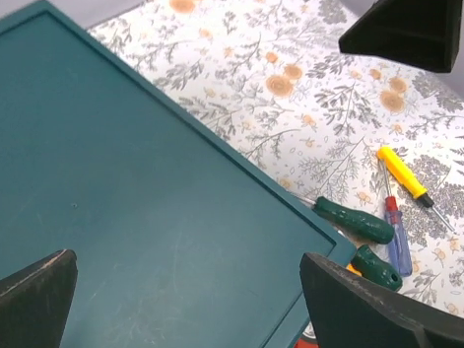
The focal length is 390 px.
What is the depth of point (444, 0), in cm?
21.9
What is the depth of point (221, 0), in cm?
61.5
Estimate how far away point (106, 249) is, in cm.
24.6
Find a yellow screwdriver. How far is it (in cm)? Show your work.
Position in the image: (386, 153)
Edges: (380, 148), (453, 232)
Size in the image = √((453 − 380)² + (232 − 148)²) = 111 px
Actual size ≈ 14.4 cm
Distance from the camera = focal length × actual size / size in the image = 390 × 14.4 / 111 = 50.6 cm
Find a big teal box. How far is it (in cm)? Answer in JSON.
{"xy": [29, 146], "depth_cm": 26.7}
